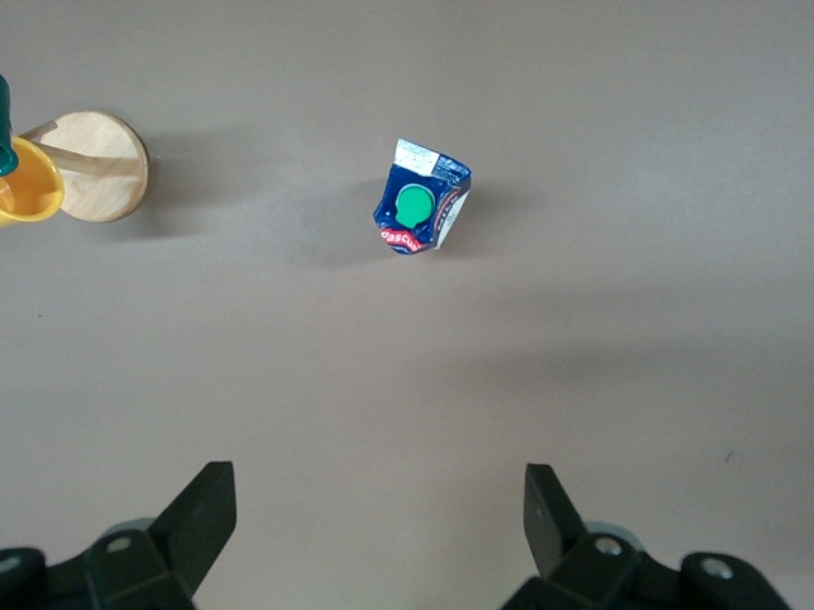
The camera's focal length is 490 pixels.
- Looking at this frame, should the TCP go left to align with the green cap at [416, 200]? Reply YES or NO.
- NO.
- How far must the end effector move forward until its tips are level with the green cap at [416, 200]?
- 278 mm.
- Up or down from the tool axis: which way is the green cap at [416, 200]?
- Up.
